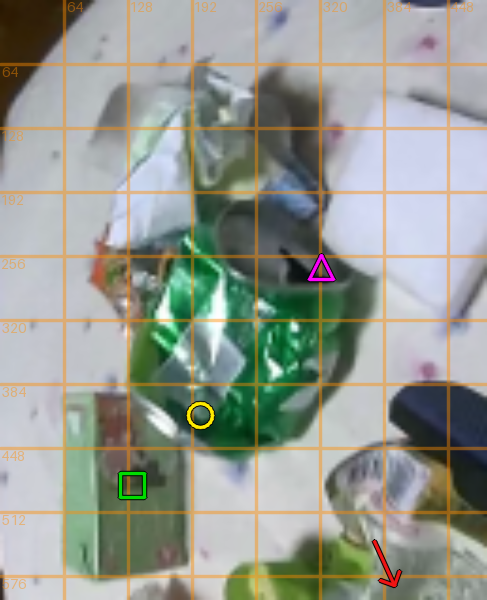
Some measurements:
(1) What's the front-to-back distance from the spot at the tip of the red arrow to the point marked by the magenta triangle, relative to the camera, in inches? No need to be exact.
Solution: Approx. 2 inches.
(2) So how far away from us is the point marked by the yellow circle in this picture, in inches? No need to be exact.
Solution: Approx. 8 inches.
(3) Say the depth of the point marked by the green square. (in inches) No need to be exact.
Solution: Approx. 10 inches.
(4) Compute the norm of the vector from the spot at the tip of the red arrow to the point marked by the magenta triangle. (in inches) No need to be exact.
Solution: Approx. 4 inches.
